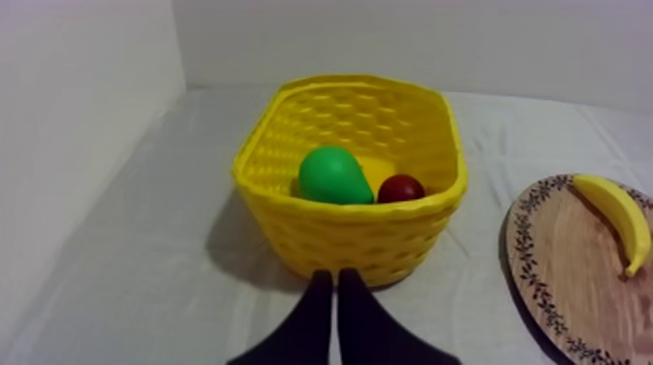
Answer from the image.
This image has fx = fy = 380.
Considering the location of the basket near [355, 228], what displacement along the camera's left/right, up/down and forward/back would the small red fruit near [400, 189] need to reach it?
left by 1.9 in, then down by 1.0 in, then back by 3.5 in
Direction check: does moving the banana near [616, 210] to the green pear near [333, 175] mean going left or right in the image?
left
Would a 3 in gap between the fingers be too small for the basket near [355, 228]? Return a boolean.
true
